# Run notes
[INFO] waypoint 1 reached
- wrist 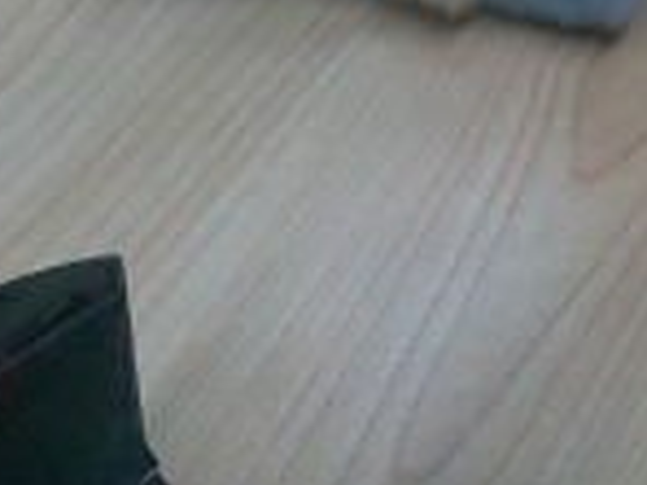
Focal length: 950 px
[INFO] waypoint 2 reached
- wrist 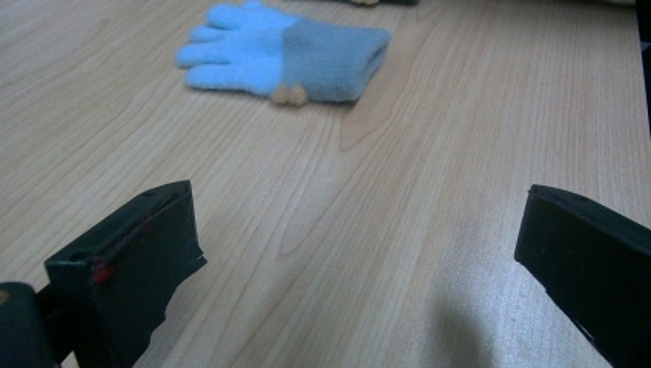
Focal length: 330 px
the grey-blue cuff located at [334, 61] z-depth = 6.7in.
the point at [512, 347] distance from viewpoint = 4.1in.
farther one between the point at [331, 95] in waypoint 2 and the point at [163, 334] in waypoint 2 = The point at [331, 95] in waypoint 2.
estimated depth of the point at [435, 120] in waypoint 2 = 6.6in.
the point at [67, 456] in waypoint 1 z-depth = 3.2in.
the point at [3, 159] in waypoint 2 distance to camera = 6.7in.
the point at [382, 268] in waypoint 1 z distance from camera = 5.8in.
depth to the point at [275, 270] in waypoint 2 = 4.9in.
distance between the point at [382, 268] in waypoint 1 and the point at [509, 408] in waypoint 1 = 1.2in.
